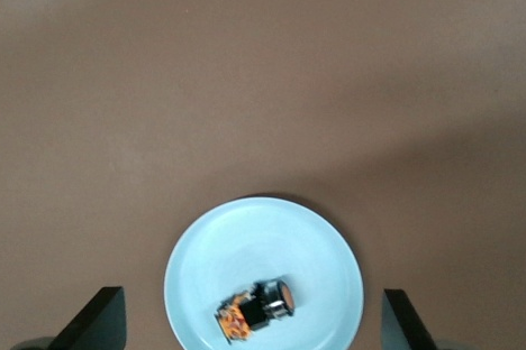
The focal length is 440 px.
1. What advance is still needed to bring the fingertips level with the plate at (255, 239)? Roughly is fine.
25 cm
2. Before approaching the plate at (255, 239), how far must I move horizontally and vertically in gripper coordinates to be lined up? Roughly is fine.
1 cm left; 5 cm down
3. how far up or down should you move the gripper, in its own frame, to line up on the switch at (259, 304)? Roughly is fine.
10 cm down
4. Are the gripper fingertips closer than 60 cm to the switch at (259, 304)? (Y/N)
Y
